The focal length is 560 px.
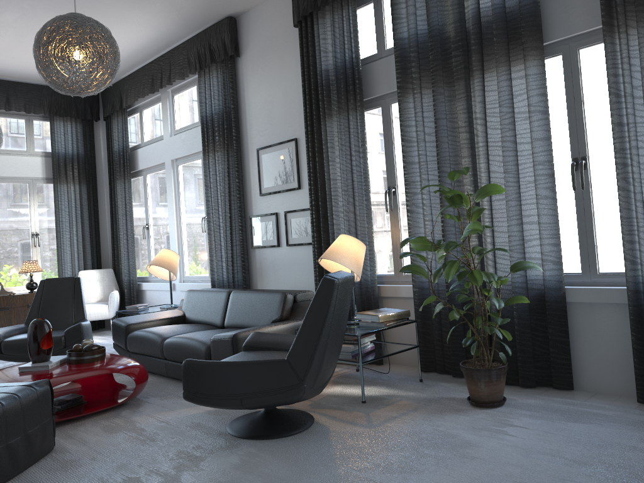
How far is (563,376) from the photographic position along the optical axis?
3.29 meters

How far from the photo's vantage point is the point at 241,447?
273 cm

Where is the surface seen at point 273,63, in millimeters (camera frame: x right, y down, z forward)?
(-460, -1471, 5256)

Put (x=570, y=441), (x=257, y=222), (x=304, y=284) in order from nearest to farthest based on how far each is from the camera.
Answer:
(x=570, y=441), (x=304, y=284), (x=257, y=222)

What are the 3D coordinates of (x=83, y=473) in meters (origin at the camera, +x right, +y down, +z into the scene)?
(-1.10, 1.17, 2.57)

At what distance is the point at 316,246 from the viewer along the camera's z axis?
4.69 meters

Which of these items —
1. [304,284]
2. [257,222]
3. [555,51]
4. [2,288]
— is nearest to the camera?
[555,51]

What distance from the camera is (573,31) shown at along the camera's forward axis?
3267 millimetres

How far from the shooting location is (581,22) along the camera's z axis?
3.24 m

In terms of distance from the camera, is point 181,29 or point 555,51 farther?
point 181,29

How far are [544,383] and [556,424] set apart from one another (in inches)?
26.4

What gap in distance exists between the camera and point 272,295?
4.27 m

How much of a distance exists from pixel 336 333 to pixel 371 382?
1.10 m

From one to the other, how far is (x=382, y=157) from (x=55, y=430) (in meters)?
2.88

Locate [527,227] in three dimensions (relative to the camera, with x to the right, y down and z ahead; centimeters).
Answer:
(127, 5, 343)

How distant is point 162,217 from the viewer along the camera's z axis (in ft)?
22.9

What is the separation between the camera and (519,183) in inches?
135

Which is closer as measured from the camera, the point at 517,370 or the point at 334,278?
the point at 334,278

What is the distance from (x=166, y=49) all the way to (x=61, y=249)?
9.90 feet

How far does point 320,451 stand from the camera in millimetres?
2613

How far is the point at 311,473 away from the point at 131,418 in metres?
1.46

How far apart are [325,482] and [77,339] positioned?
10.3 ft
